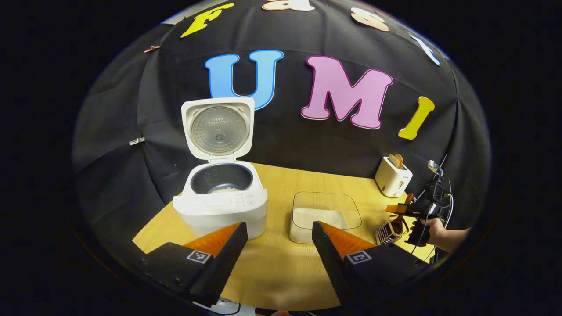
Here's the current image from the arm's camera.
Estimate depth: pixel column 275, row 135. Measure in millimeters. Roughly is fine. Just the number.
617
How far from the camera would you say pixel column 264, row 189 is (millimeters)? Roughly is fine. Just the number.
318
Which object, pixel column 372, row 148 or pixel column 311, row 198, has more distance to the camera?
pixel column 372, row 148
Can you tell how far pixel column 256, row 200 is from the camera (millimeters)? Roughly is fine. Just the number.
284
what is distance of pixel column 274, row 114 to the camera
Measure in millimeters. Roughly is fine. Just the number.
542
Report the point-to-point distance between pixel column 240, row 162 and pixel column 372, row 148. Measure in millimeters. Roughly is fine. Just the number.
600
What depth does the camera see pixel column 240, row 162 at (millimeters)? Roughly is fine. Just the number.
507
